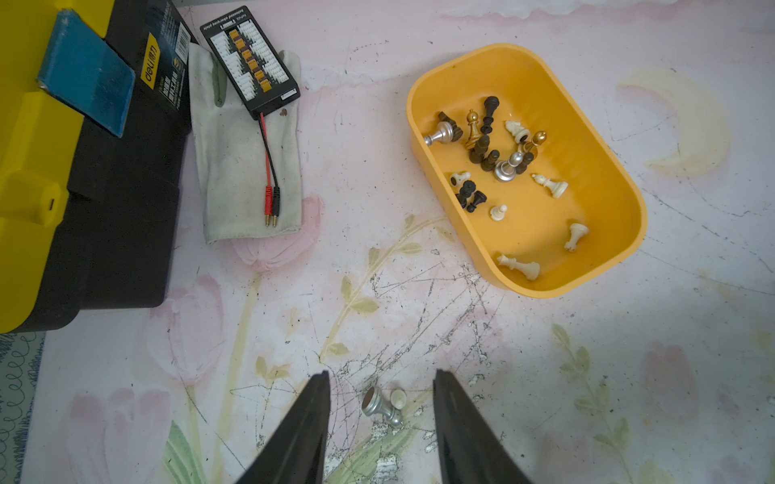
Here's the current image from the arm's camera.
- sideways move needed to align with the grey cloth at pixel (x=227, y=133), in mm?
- Left: 186 millimetres.
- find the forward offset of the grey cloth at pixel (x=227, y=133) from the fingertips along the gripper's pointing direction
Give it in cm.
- 28.1 centimetres.
